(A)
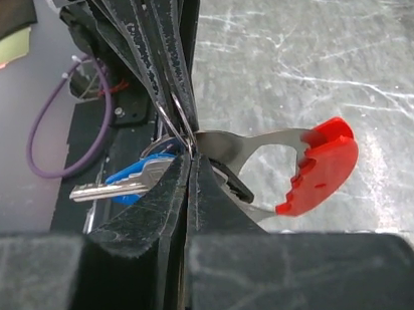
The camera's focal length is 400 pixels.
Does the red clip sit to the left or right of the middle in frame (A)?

right

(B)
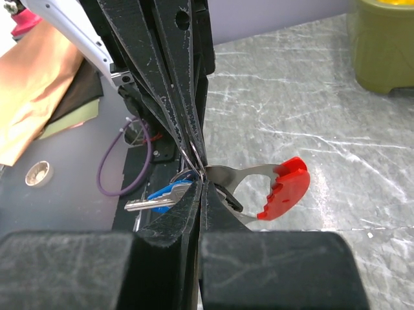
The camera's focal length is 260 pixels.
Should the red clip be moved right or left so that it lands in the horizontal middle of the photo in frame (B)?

left

